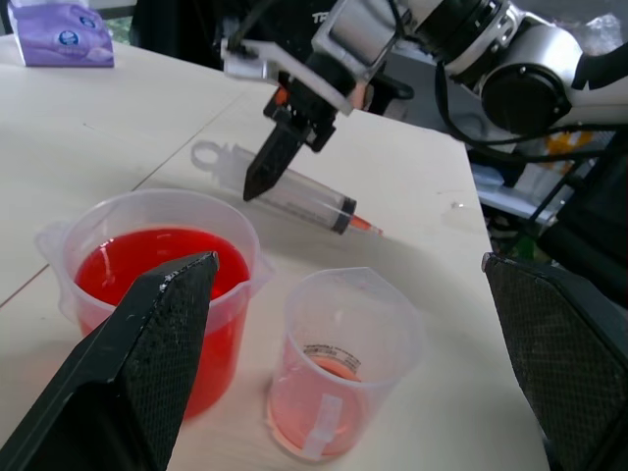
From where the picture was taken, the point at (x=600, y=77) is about 0.271 m away.
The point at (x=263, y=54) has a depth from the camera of 0.289 m.
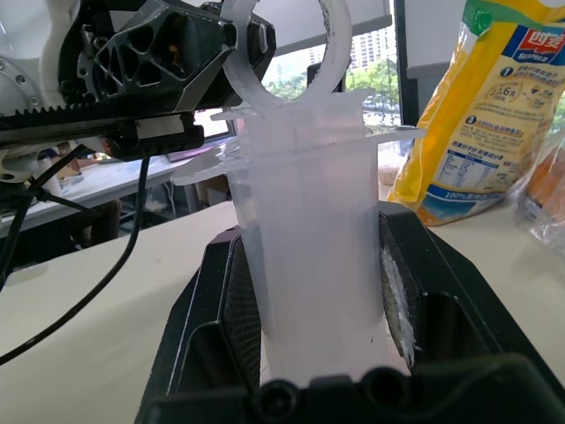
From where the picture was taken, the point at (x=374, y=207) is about 0.079 m away.
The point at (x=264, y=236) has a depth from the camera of 0.077 m.
